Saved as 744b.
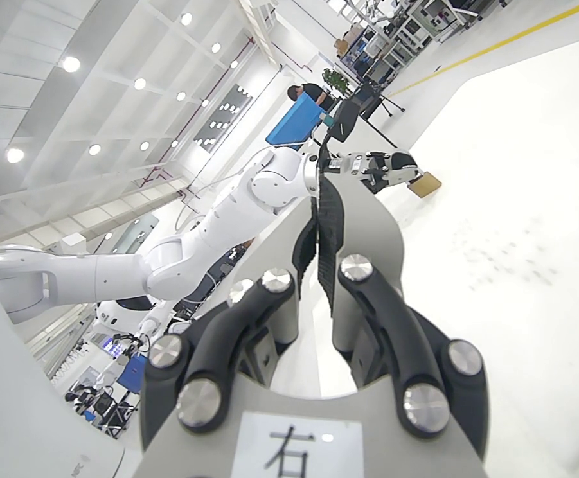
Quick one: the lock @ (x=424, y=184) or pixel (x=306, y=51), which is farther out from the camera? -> pixel (x=306, y=51)
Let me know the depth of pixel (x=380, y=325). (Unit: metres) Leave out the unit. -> 0.08
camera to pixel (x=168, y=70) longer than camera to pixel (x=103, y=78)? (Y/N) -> Y
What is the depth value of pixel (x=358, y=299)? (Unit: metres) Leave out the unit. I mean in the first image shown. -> 0.09
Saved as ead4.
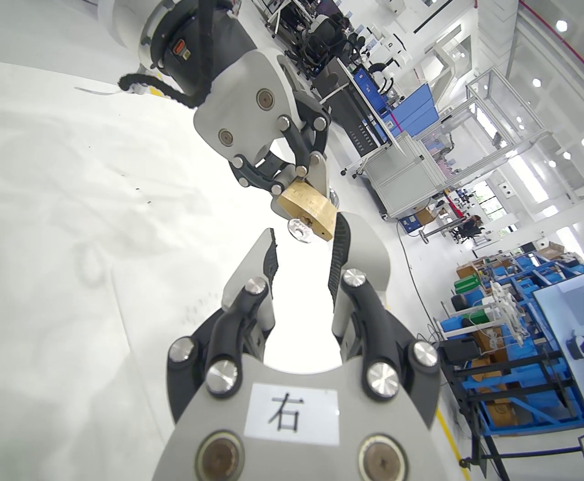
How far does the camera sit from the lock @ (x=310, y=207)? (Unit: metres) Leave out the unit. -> 0.15
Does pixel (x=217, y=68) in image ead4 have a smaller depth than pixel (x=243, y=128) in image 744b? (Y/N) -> Y
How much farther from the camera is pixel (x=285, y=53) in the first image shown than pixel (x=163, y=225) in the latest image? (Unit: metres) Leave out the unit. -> 5.83
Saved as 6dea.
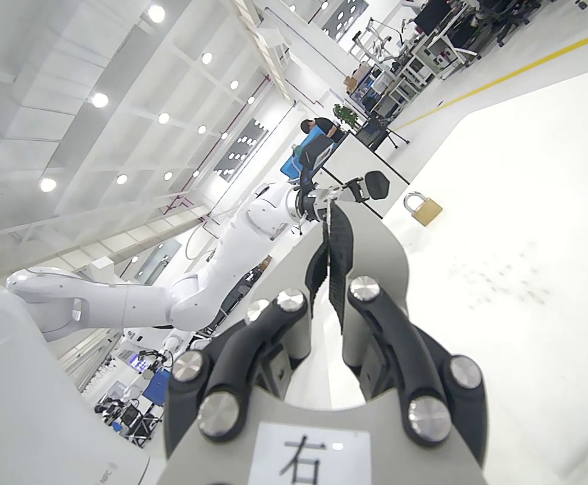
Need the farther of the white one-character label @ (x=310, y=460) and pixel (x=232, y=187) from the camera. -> pixel (x=232, y=187)
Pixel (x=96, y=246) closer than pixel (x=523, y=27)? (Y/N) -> N
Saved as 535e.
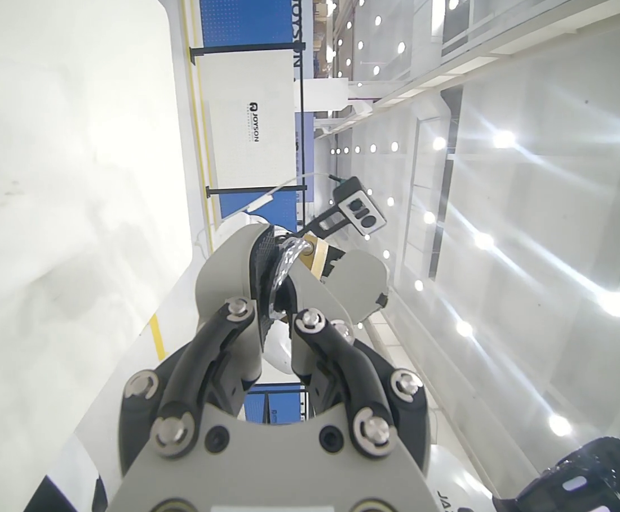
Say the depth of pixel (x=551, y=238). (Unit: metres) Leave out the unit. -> 6.52
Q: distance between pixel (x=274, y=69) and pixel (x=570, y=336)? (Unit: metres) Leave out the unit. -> 8.14
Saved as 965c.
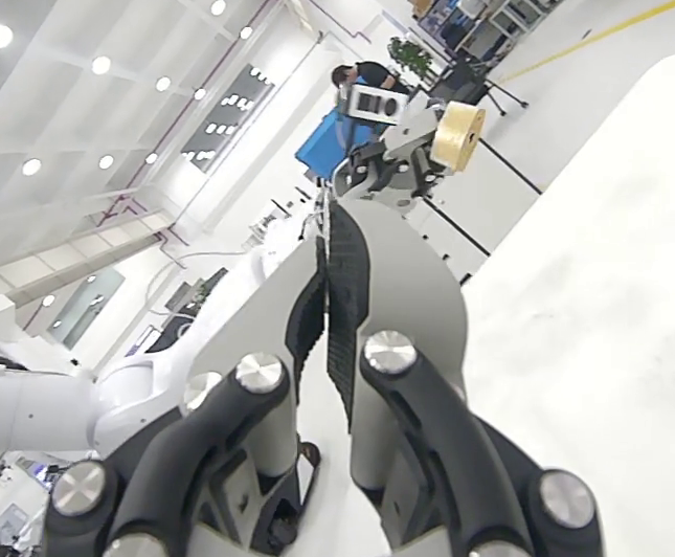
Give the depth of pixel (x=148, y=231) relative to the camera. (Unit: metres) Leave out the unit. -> 6.49
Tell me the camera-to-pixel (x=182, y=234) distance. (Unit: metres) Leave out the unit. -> 6.55
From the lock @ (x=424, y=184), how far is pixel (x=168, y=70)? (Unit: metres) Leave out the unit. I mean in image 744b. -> 5.81
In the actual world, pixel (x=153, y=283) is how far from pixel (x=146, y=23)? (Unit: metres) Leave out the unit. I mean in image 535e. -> 0.48
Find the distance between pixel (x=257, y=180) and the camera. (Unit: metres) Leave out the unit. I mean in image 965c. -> 6.48
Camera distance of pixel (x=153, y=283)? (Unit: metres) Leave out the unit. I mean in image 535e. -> 0.50
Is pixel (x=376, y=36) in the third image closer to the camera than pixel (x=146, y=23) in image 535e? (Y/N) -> N
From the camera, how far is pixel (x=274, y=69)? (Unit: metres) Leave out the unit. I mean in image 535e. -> 2.60
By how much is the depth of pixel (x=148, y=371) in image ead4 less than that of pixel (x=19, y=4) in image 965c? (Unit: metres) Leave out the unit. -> 3.16
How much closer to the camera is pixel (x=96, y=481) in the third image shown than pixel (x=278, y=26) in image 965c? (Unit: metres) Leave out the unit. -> 5.99
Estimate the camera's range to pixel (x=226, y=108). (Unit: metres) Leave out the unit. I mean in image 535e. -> 2.72
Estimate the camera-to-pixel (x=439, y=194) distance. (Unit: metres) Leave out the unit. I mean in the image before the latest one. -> 9.08
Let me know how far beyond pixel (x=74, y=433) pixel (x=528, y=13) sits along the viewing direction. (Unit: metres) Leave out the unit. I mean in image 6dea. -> 2.55
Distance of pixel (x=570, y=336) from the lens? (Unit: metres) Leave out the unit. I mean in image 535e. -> 6.29
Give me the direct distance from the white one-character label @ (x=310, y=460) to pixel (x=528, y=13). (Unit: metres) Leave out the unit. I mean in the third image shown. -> 5.03
